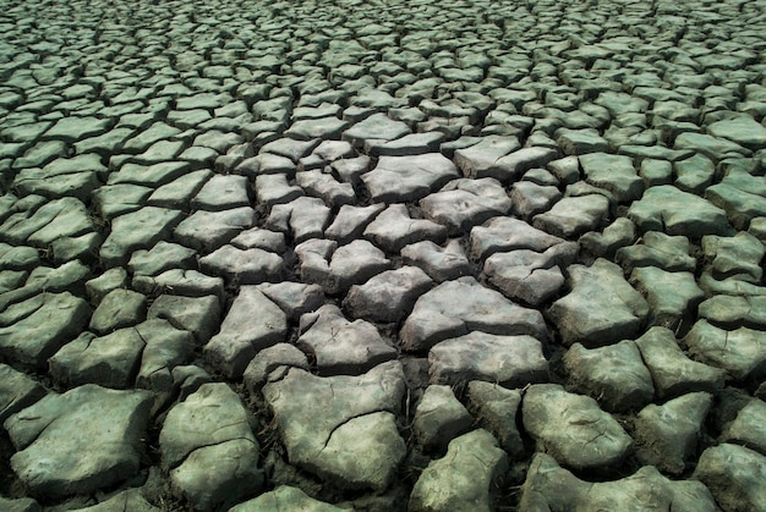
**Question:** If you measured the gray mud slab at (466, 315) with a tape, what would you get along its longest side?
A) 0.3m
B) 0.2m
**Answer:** A

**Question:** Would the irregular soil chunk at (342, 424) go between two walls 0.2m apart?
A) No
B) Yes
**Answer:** A

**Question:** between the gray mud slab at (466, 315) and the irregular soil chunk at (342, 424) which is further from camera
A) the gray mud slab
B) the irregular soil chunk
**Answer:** A

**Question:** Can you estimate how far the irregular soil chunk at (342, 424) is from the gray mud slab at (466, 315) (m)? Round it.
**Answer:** 0.4m.

